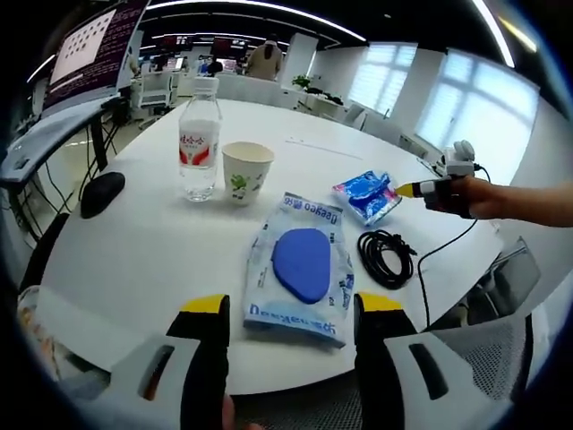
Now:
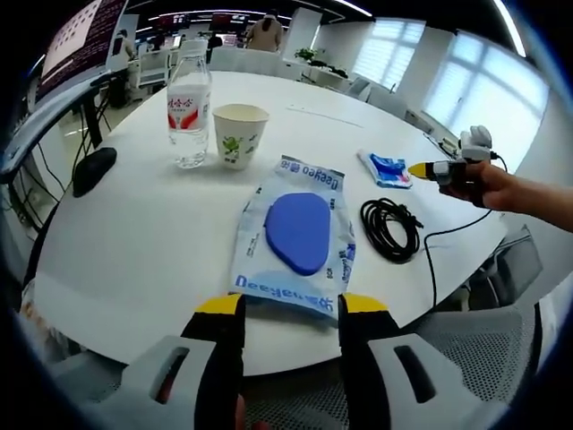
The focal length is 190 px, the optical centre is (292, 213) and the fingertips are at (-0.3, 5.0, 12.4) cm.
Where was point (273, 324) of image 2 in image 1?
[281, 346]
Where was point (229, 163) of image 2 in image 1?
[236, 199]
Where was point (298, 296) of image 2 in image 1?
[305, 322]
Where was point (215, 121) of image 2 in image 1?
[224, 159]
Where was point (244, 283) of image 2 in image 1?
[257, 311]
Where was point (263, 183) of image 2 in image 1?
[269, 219]
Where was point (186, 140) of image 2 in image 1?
[196, 174]
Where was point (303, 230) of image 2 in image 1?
[307, 263]
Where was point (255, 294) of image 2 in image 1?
[267, 320]
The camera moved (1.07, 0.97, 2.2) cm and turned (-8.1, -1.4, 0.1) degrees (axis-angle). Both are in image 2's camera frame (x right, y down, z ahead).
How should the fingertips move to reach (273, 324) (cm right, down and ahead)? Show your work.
Same point in image 1: (281, 346)
Lens distortion: too large to triangulate
Depth ≈ 14.2 cm
Right of the camera ≈ -1.6 cm
Down from the camera ≈ 9.5 cm
Offset = (right, down, depth) − fingertips = (-1.6, 9.5, 14.2) − (-0.3, 5.0, 12.4) = (-1.3, 4.5, 1.8) cm
Between the fingers? no
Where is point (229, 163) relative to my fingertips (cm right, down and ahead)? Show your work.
Same point in image 1: (236, 199)
Lens distortion: too large to triangulate
Depth ≈ 24.1 cm
Right of the camera ≈ -8.5 cm
Down from the camera ≈ -6.8 cm
Offset = (right, down, depth) − fingertips = (-8.5, -6.8, 24.1) − (-0.3, 5.0, 12.4) = (-8.2, -11.8, 11.7) cm
Between the fingers? no
